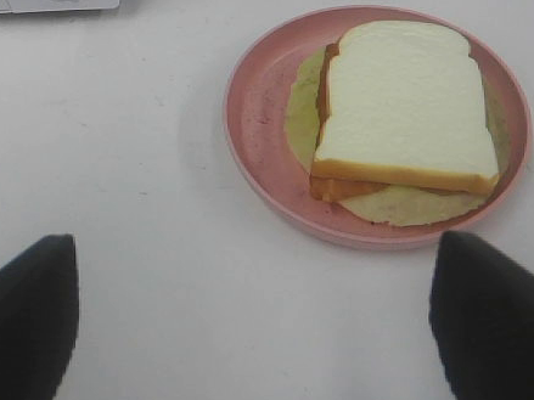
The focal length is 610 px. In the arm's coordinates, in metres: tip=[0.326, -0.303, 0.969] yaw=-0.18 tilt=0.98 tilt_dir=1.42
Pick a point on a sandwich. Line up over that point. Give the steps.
Sandwich: at (403, 112)
Where the gripper would land: below the image
Error right in the image ≈ 0.093 m
Error up in the image ≈ 0.184 m
Image right, in the arm's axes = (cos(yaw), sin(yaw)) = (cos(-0.18), sin(-0.18)) = (0.984, -0.179)
Image up, in the arm's axes = (-sin(yaw), cos(yaw)) = (0.179, 0.984)
Move = error right · image right + error up · image up = 0.093 · (0.984, -0.179) + 0.184 · (0.179, 0.984) = (0.124, 0.164) m
Target = tip + move = (0.326, -0.303) + (0.124, 0.164) = (0.450, -0.139) m
Length of the move = √(0.124² + 0.164²) = 0.206 m
Lined up before moving (within 0.02 m)? 0.206 ≥ 0.02, so no
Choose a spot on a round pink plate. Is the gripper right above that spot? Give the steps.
Round pink plate: at (260, 125)
Where the gripper would land: below the image
Error right in the image ≈ 0.002 m
Error up in the image ≈ 0.209 m
Image right, in the arm's axes = (cos(yaw), sin(yaw)) = (cos(-0.18), sin(-0.18)) = (0.984, -0.179)
Image up, in the arm's axes = (-sin(yaw), cos(yaw)) = (0.179, 0.984)
Move = error right · image right + error up · image up = 0.002 · (0.984, -0.179) + 0.209 · (0.179, 0.984) = (0.039, 0.205) m
Target = tip + move = (0.326, -0.303) + (0.039, 0.205) = (0.365, -0.098) m
Length of the move = √(0.039² + 0.205²) = 0.209 m
Lined up (within 0.02 m)? 0.209 ≥ 0.02, so no
